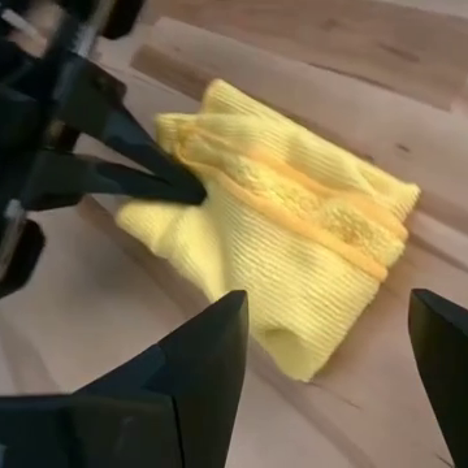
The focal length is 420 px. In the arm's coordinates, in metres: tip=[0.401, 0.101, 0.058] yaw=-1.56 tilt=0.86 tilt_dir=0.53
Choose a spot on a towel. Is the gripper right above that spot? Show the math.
Towel: pixel (286, 222)
Spot straight below the gripper: (405, 335)
Error right in the picture ≈ -0.041 m
Error up in the picture ≈ 0.048 m
Picture right, in the arm's axes = (cos(yaw), sin(yaw)) = (cos(-1.56), sin(-1.56)) = (0.011, -1.000)
Picture up, in the arm's axes = (-sin(yaw), cos(yaw)) = (1.000, 0.011)
Move = error right * picture right + error up * picture up = -0.041 * (0.011, -1.000) + 0.048 * (1.000, 0.011) = (0.048, 0.042) m
Goal = tip + move = (0.401, 0.101) + (0.048, 0.042) = (0.449, 0.143) m
Distance to move = sqrt(0.048^2 + 0.042^2) = 0.064 m
Lined up (within 0.02 m)? 0.064 >= 0.02, so no
